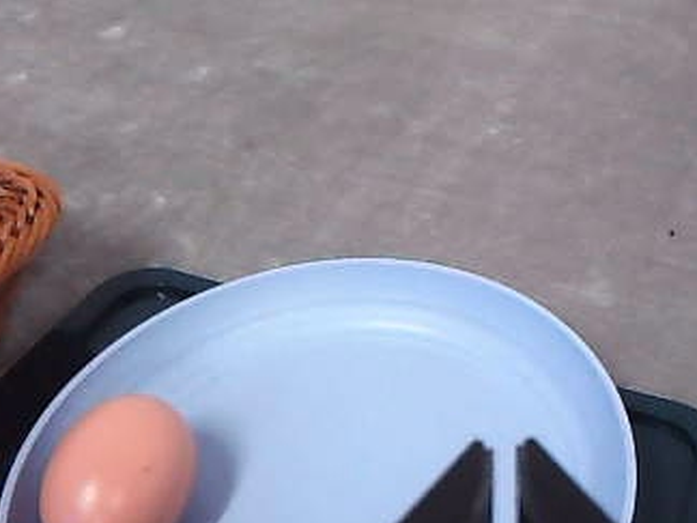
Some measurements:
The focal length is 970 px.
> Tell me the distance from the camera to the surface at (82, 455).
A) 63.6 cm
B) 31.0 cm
B
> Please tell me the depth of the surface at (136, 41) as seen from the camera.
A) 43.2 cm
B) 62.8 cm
B
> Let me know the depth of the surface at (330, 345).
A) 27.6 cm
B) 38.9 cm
B
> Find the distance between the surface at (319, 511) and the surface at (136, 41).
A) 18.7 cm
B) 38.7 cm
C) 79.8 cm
B
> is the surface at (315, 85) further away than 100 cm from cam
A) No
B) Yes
A
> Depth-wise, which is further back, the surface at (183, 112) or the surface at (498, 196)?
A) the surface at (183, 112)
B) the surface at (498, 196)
A
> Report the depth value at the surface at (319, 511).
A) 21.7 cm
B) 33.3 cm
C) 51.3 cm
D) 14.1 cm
B
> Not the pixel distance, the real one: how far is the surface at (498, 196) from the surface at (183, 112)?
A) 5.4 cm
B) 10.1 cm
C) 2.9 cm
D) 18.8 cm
D
